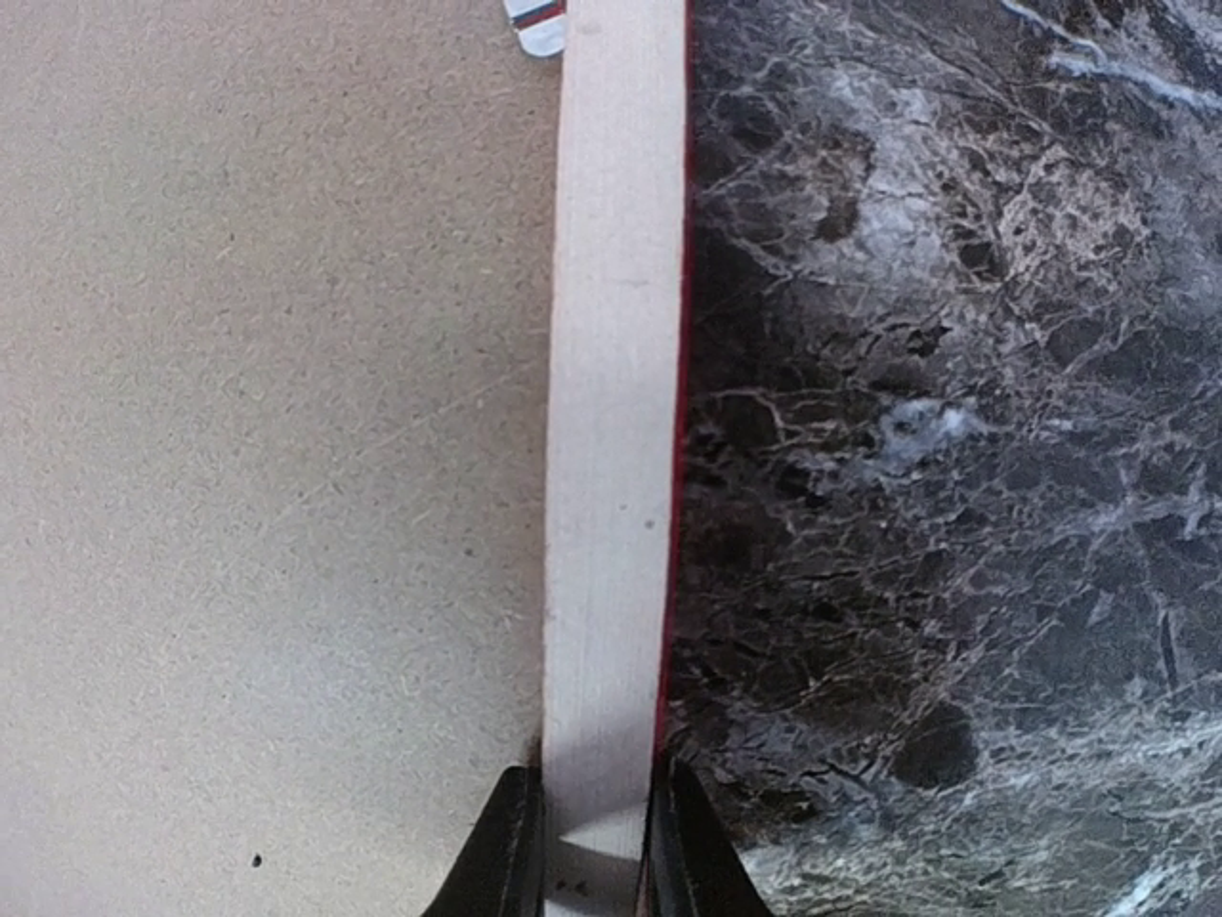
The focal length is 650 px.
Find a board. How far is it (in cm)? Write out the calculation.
Pixel: (621, 172)
Opposite edges: (548, 455), (674, 459)
Size in the image = √((674 - 548)² + (459 - 455)²) = 126 px
Real size ≈ 1.5 cm
Depth = focal length · real size / size in the image = 650 · 1.5 / 126 = 7.7 cm
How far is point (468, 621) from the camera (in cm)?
9.8
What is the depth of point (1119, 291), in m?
0.080
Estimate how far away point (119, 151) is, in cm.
9.8
